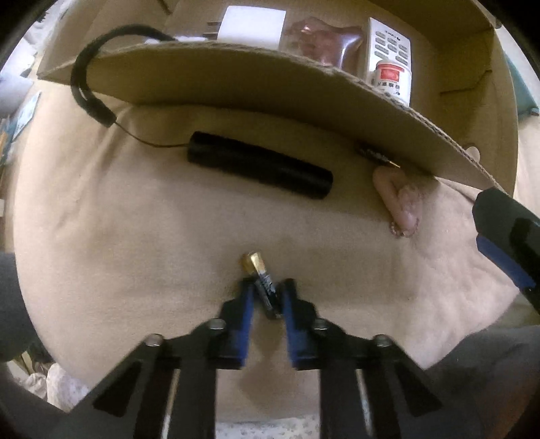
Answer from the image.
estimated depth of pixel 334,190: 126mm
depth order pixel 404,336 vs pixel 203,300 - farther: Pixel 404,336
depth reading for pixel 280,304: 110mm
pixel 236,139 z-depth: 117mm
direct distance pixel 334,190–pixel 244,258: 69mm
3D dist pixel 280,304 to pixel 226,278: 34mm
